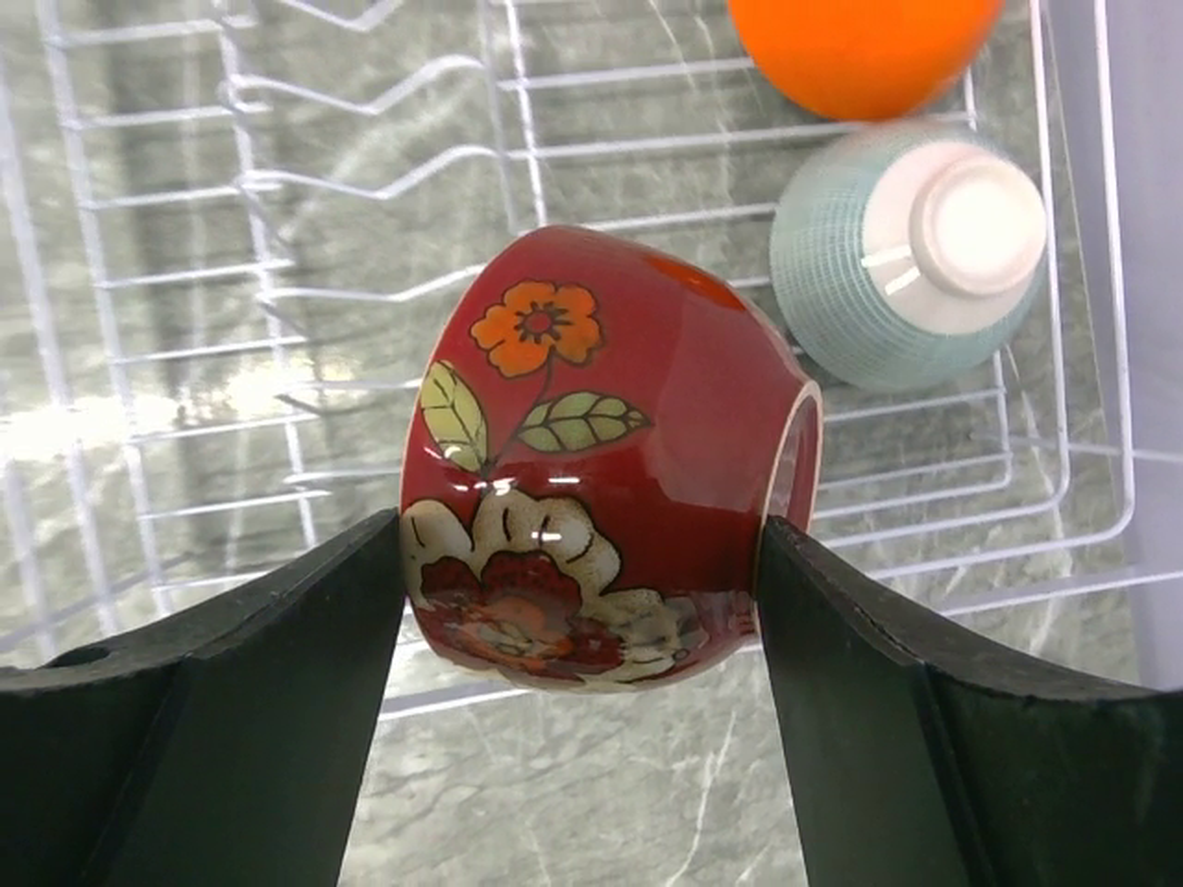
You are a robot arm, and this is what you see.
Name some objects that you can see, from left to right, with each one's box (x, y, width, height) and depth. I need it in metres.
white wire dish rack: [0, 0, 1135, 663]; 0.300 m
orange cup: [728, 0, 276, 122]; 0.273 m
light blue ceramic cup: [771, 120, 277, 272]; 0.259 m

